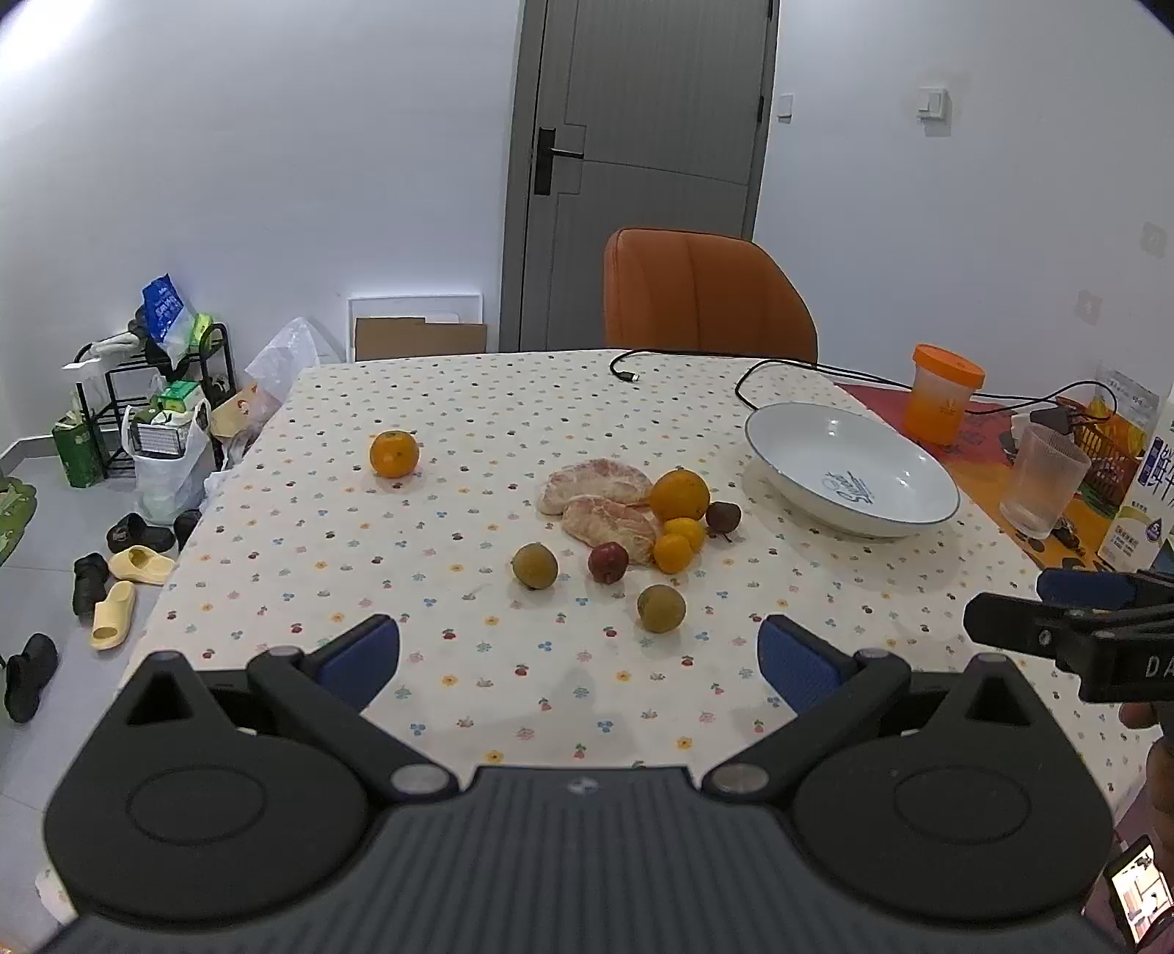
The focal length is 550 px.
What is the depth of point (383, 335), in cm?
169.0
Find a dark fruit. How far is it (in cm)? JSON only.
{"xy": [609, 558], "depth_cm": 32.7}
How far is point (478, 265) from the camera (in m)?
1.709
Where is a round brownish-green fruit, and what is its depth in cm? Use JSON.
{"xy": [662, 607], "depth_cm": 29.5}
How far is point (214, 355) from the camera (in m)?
1.568
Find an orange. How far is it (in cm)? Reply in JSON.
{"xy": [393, 452], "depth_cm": 39.8}
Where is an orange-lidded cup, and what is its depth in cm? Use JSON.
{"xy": [947, 379], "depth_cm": 54.4}
